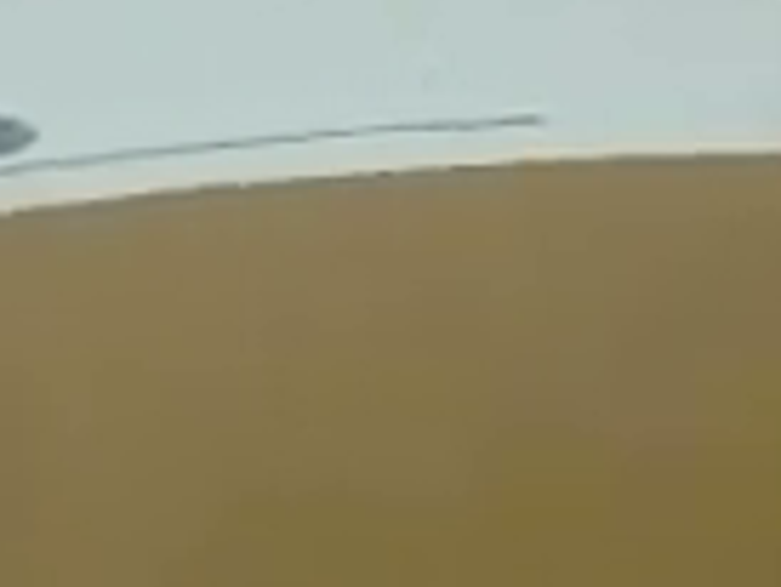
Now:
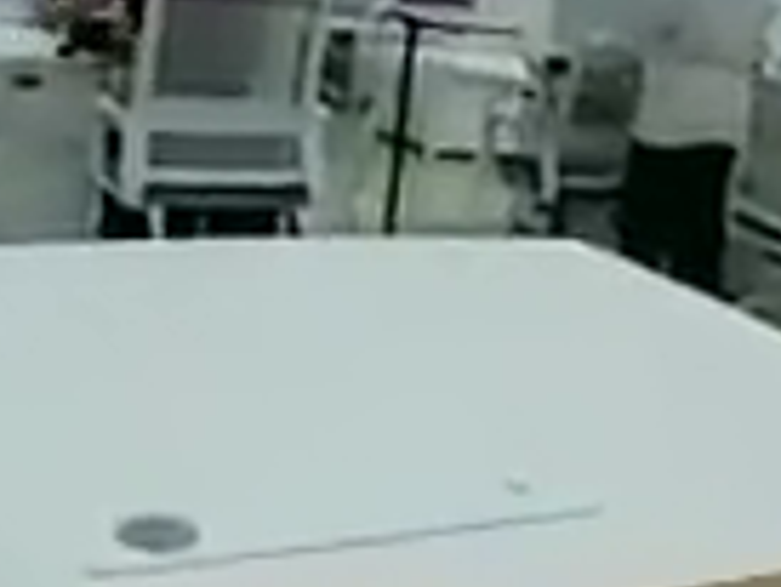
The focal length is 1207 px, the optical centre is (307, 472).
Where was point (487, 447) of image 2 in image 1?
[409, 54]
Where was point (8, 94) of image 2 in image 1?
out of view
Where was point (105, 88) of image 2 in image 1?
out of view
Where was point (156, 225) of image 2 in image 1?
out of view
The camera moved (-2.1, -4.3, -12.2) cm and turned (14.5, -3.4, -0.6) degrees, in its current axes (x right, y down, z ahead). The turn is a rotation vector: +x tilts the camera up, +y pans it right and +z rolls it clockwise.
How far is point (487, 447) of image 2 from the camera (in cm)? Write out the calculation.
Same point in image 1: (409, 54)
Lens distortion: too large to triangulate
Depth ≈ 73.0 cm
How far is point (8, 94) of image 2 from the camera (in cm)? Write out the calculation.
Same point in image 1: out of view, so can't triangulate
Depth ≈ 298.9 cm
